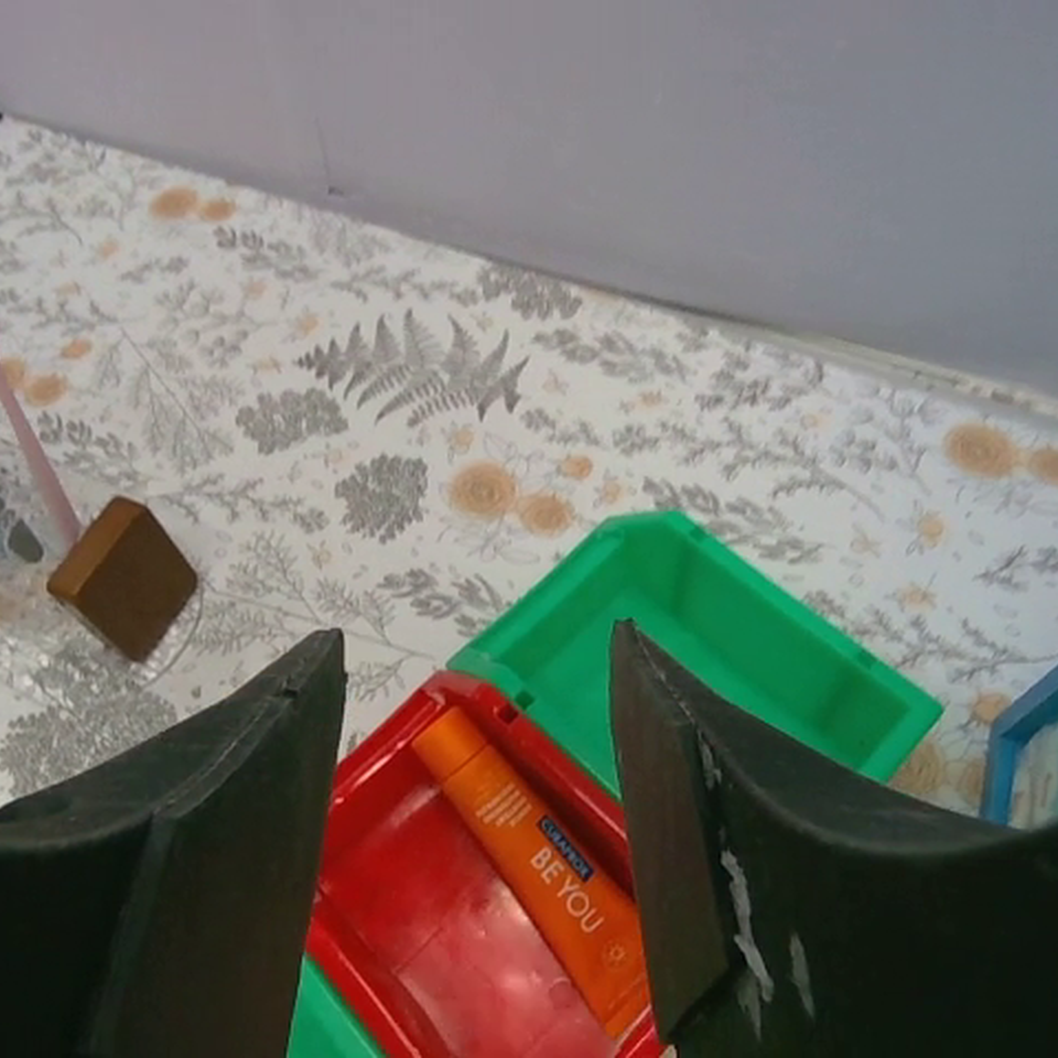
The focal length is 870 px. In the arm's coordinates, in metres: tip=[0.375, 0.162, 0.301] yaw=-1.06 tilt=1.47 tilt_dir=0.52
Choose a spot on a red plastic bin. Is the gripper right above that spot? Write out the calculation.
Red plastic bin: pixel (426, 942)
Spot straight below the gripper: (535, 933)
Error right in the picture ~ -0.049 m
Error up in the picture ~ -0.001 m
Picture right, in the arm's axes = (cos(yaw), sin(yaw)) = (cos(-1.06), sin(-1.06)) = (0.489, -0.872)
Picture up, in the arm's axes = (-sin(yaw), cos(yaw)) = (0.872, 0.489)
Move = error right * picture right + error up * picture up = -0.049 * (0.489, -0.872) + (-0.001) * (0.872, 0.489) = (-0.025, 0.042) m
Goal = tip + move = (0.375, 0.162) + (-0.025, 0.042) = (0.350, 0.204) m
Distance to move = sqrt((-0.025)**2 + 0.042**2) = 0.049 m
Lined up (within 0.02 m)? 0.049 >= 0.02, so no
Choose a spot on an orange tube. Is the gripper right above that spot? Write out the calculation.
Orange tube: pixel (583, 913)
Spot straight below the gripper: (535, 933)
Error right in the picture ~ 0.020 m
Error up in the picture ~ 0.006 m
Picture right, in the arm's axes = (cos(yaw), sin(yaw)) = (cos(-1.06), sin(-1.06)) = (0.489, -0.872)
Picture up, in the arm's axes = (-sin(yaw), cos(yaw)) = (0.872, 0.489)
Move = error right * picture right + error up * picture up = 0.020 * (0.489, -0.872) + 0.006 * (0.872, 0.489) = (0.015, -0.015) m
Goal = tip + move = (0.375, 0.162) + (0.015, -0.015) = (0.390, 0.147) m
Distance to move = sqrt(0.015**2 + (-0.015)**2) = 0.021 m
Lined up (within 0.02 m)? 0.021 >= 0.02, so no
